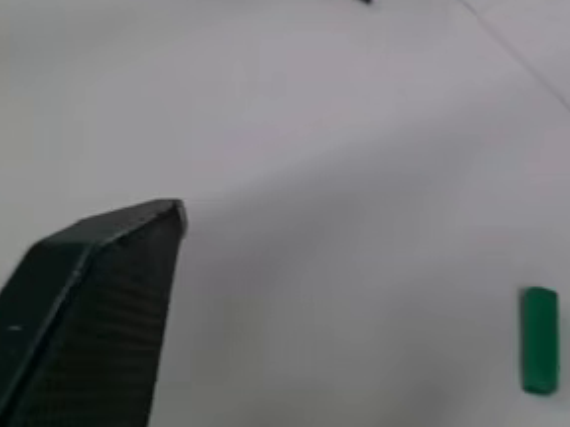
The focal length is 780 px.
Q1. What's the as-the-crow-flies distance from the spot at pixel (157, 350) to the spot at pixel (499, 339) (inches)? Digits only.
A1. 6.8

Q2. What distance separates the spot at pixel (157, 350) from the camera (inches)? Digits only.
A2. 3.7

Q3. What distance separates the spot at pixel (337, 6) from the camera (inches)? Digits only.
A3. 13.0

Q4. Please estimate how far the spot at pixel (333, 172) lies from the spot at pixel (149, 220). Give it in inches. Digits only.
A4. 7.2

Q5. Give the depth of the spot at pixel (547, 325) relative to the camera. Give it in inches. Digits only.
A5. 9.5

